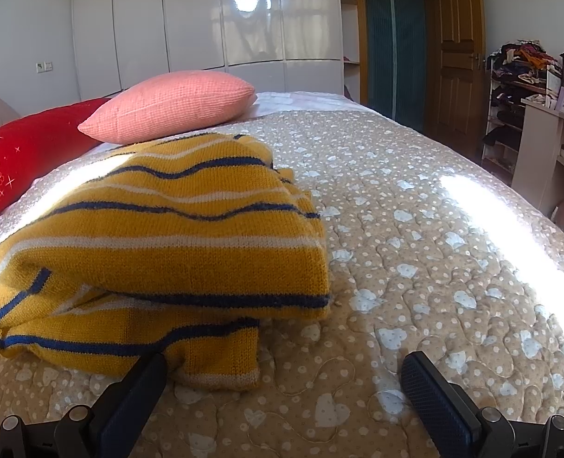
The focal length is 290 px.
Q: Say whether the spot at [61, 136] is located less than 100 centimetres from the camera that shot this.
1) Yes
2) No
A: 1) Yes
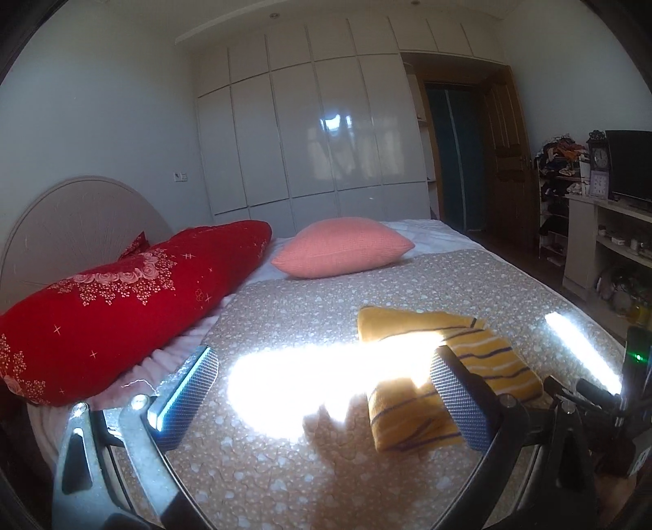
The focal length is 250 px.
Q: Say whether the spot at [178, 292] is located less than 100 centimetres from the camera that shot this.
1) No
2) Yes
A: 2) Yes
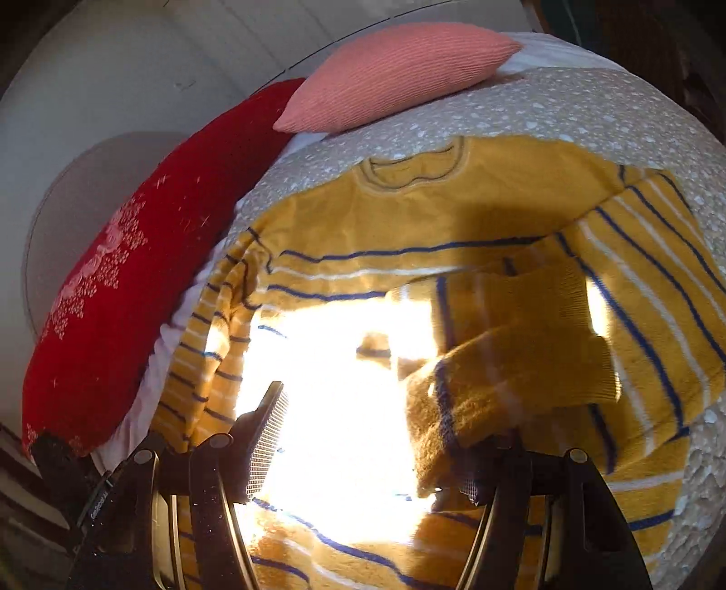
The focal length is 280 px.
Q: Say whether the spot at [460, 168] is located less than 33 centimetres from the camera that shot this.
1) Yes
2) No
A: 1) Yes
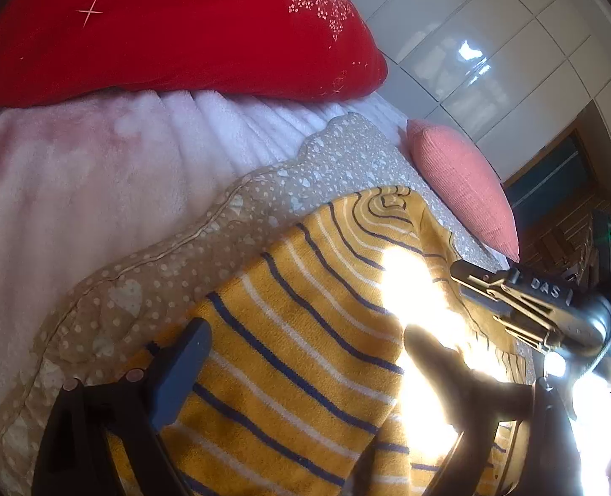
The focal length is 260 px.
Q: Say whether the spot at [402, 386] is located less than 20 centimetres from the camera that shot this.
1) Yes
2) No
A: 1) Yes
